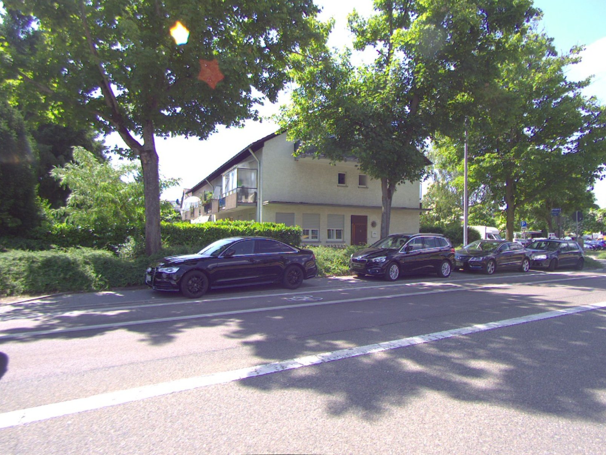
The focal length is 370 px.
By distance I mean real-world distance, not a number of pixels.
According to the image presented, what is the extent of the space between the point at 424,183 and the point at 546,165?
3681 centimetres

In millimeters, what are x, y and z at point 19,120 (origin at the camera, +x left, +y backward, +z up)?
(10371, -13221, 3777)

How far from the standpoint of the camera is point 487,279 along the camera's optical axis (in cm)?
1298

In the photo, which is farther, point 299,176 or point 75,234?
point 299,176

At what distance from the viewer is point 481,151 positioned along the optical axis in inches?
880

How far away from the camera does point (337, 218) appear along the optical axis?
24885 millimetres

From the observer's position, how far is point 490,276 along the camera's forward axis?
14133 millimetres

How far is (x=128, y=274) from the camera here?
34.0ft

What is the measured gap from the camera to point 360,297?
8.62m

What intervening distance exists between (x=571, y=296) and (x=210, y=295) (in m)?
8.58

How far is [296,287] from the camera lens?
34.7 ft

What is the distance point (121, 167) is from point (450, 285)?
43.5ft

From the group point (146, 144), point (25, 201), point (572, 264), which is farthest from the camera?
point (572, 264)

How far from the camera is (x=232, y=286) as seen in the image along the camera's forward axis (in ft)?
33.7

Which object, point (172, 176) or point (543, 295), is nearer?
point (543, 295)

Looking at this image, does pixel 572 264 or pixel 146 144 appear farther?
pixel 572 264

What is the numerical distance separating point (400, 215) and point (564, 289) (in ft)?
55.2

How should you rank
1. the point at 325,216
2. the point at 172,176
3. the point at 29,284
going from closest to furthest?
1. the point at 29,284
2. the point at 172,176
3. the point at 325,216

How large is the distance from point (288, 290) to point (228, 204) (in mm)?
15136

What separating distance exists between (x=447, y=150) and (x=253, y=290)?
16.1 m

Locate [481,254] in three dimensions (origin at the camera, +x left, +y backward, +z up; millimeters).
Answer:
(-7532, -16108, -1103)

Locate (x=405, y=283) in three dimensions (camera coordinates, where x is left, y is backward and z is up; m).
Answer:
(-3.14, -11.63, -1.66)

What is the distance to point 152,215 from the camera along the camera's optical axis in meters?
11.7
